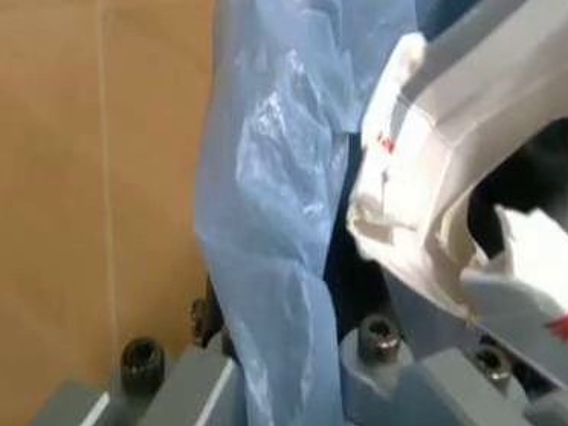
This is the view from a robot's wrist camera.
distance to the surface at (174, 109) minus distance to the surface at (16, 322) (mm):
131
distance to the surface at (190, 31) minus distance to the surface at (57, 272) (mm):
164
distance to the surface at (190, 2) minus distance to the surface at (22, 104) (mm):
110
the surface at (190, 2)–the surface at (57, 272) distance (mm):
337
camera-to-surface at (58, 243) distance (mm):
495
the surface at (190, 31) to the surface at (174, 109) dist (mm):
105
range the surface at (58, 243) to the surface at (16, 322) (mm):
73
